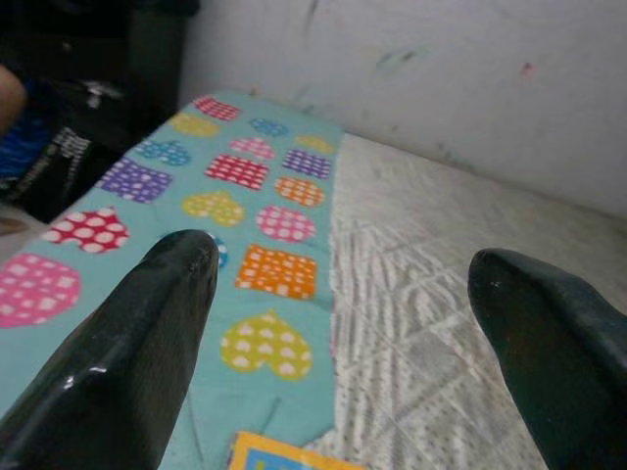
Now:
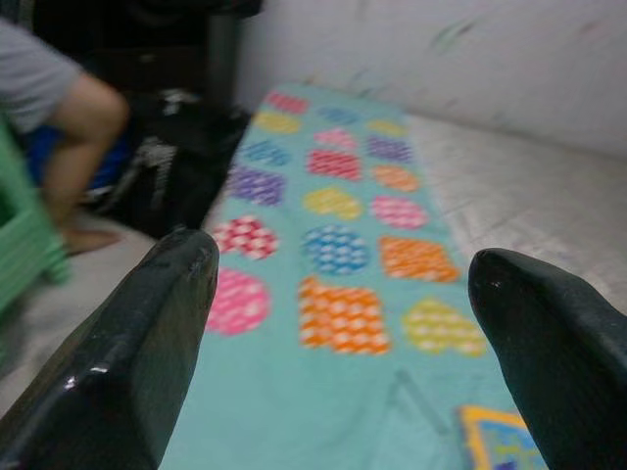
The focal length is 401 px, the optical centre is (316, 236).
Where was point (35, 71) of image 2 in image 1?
out of view
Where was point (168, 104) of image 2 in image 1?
[92, 96]
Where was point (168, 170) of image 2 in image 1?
[78, 163]
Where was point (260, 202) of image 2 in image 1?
[131, 198]
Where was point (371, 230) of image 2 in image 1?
[243, 239]
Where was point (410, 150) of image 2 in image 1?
[330, 167]
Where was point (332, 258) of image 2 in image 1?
hidden
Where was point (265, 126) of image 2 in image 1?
[179, 127]
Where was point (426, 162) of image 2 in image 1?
[344, 180]
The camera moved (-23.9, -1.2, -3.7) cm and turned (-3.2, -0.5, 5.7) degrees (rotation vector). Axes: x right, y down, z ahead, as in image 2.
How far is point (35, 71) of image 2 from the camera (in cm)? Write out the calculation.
Same point in image 1: out of view, so can't triangulate
Depth: about 80.2 cm
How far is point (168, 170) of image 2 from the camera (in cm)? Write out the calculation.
Same point in image 1: (78, 163)
Lens distortion: small
Without the rotation = (78, 163) rotated by (3.2, 0.5, -5.7) degrees = (73, 164)
Disparity in x = 73 - 168 = -95 px
Pixels from centre = 73 - 316 = -243 px
Depth = (focal length * move right - pixels from centre * move ahead) / disparity = (401 * (-23.9) - (-243) * (-3.7)) / (-95) = (-9583.9 - 899.1) / (-95) = -10483 / (-95) = 110.3 cm
